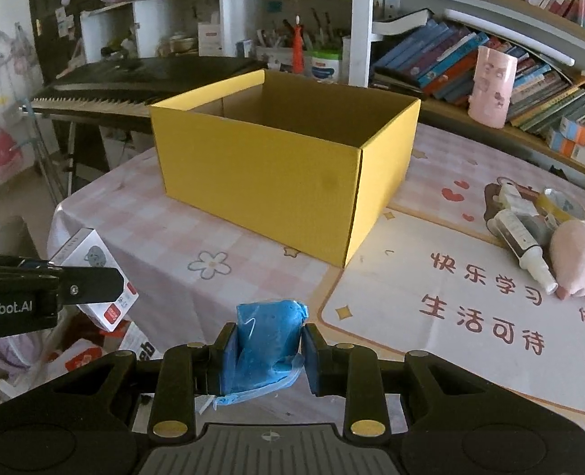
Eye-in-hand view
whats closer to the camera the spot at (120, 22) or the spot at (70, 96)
the spot at (70, 96)
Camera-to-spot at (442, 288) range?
29.3 centimeters
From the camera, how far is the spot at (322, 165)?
25.4 centimeters
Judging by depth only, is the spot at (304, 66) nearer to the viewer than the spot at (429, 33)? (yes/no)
no
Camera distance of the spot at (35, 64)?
165.4 centimeters
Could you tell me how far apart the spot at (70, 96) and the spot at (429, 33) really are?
104.8 centimeters
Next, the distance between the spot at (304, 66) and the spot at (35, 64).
219.5 centimeters
